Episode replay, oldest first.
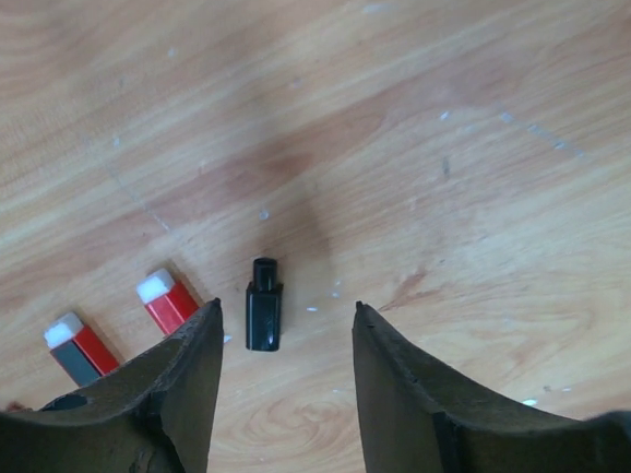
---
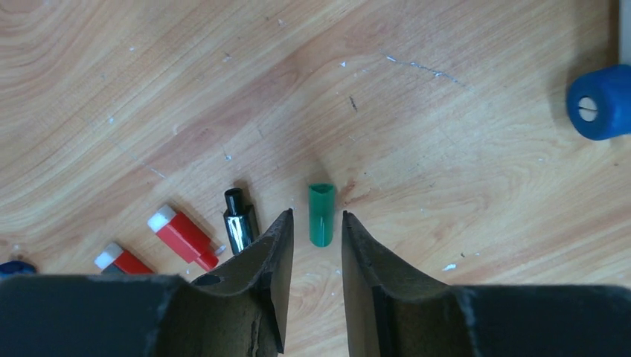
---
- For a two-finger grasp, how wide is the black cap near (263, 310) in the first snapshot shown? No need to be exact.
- 12 millimetres
